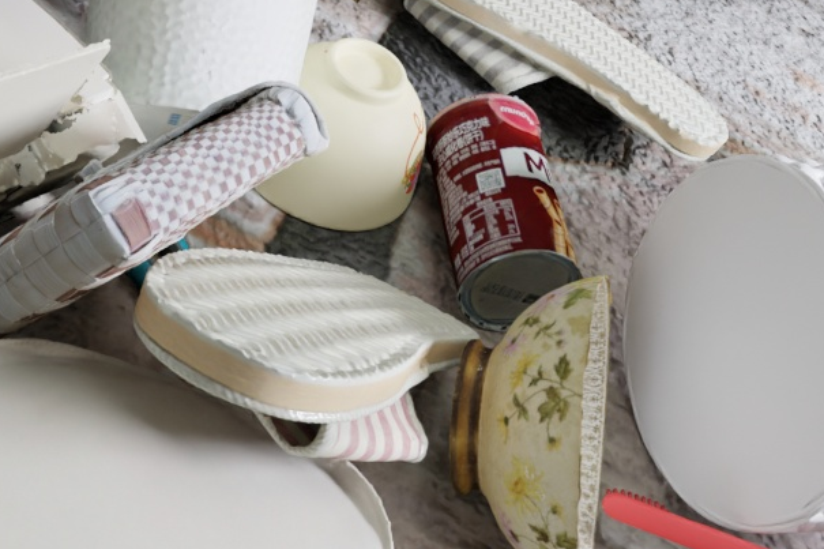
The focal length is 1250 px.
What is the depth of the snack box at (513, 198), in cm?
71.0
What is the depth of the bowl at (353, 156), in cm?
71.9
